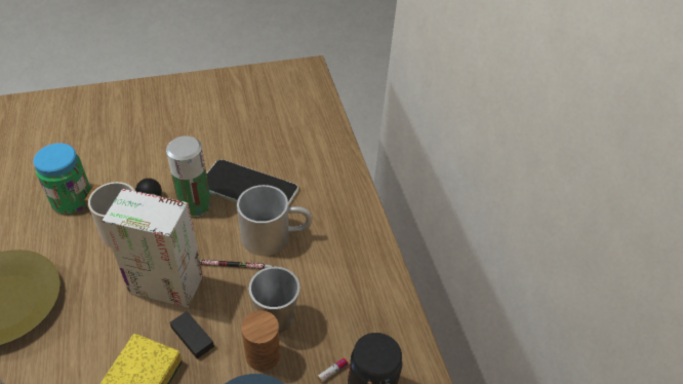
Of the cylinder at column 260, row 340 and the jar at column 62, row 178, which sits deeper in the scene?
[1] the jar
[2] the cylinder
1
For this image, determine the depth of the can at column 189, row 174.
[1] 903 mm
[2] 1465 mm
1
Could you estimate how far point column 245, row 185 is from the camera?
[1] 1020 mm
[2] 107 mm
[3] 228 mm
[4] 482 mm
1
Given point column 150, row 273 and point column 166, row 53, return the one farther from the camera.
[1] point column 150, row 273
[2] point column 166, row 53
2
